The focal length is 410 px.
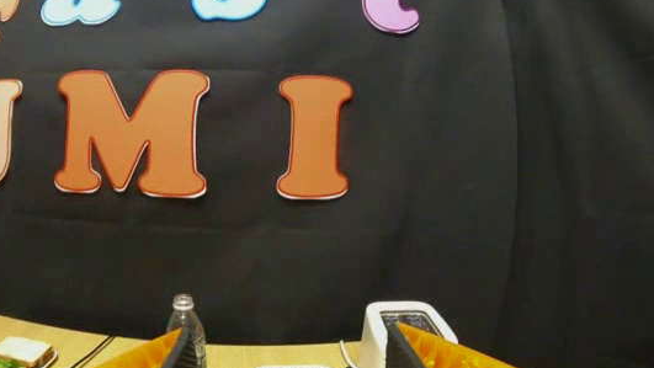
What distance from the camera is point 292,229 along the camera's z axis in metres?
0.864

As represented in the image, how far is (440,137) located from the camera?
0.927m

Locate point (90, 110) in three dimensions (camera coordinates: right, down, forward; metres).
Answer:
(-0.514, -0.174, 0.748)

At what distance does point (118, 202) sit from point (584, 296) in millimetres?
1055

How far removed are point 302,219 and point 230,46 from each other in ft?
1.527

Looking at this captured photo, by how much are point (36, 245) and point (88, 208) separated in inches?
6.86

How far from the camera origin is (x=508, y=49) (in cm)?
97.0

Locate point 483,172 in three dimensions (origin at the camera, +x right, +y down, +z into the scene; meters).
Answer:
(0.393, -0.023, 0.951)

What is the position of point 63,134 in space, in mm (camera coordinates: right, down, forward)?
(-579, -112, 737)

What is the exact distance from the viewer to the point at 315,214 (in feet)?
2.870

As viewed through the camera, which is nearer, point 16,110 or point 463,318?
point 16,110

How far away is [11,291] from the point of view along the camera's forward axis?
71.0 centimetres

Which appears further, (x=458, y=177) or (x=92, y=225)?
(x=458, y=177)

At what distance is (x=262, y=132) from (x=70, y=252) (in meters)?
0.534

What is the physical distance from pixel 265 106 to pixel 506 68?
66.7 cm

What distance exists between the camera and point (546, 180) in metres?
0.881

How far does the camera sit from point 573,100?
79.9 cm

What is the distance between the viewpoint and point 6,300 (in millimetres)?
706

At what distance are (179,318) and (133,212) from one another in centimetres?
35.5

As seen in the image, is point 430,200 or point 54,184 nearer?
point 54,184

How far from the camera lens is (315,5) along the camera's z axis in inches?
33.74
